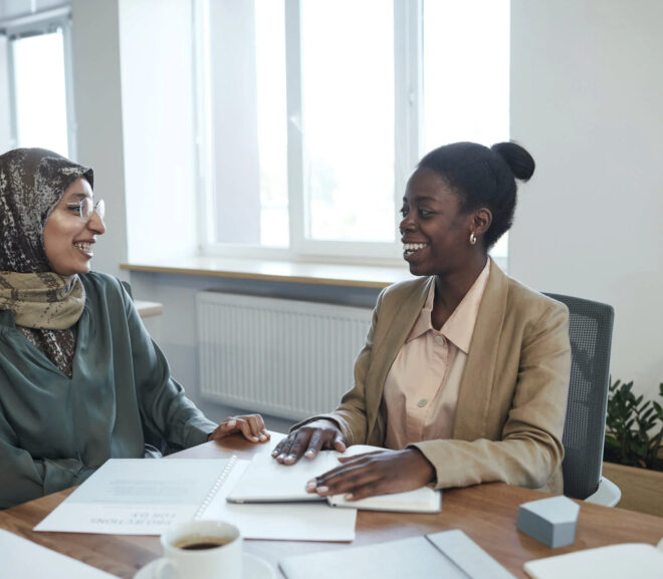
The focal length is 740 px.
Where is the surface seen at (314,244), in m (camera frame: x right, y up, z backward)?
(-0.08, 0.23, -3.71)

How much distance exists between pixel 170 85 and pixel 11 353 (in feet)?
9.48

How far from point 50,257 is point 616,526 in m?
1.24

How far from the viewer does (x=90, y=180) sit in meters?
1.74

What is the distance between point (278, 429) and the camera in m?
3.75

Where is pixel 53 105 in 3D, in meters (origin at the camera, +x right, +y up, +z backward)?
(-1.81, 1.19, -4.84)

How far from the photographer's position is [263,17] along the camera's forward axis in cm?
380

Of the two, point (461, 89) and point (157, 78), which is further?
point (157, 78)

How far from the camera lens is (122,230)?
3.93 meters

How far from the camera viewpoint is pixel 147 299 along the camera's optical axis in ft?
13.5

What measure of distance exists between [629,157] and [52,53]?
3.76 meters

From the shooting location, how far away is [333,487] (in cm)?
108

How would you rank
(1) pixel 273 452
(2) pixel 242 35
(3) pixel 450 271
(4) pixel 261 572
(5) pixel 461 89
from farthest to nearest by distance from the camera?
(2) pixel 242 35 → (5) pixel 461 89 → (3) pixel 450 271 → (1) pixel 273 452 → (4) pixel 261 572

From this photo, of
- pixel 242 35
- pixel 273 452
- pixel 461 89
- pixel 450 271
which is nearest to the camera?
pixel 273 452

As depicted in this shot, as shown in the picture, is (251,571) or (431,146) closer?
(251,571)

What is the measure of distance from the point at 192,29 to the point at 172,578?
3.86 m

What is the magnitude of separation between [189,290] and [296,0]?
1.56 metres

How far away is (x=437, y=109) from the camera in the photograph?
323cm

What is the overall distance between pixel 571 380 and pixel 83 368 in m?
1.01

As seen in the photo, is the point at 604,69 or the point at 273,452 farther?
the point at 604,69

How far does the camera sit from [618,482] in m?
2.28

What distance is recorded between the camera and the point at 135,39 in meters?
3.90

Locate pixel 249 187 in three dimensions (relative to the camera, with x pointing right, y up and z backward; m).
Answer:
(-0.44, 0.55, -4.00)
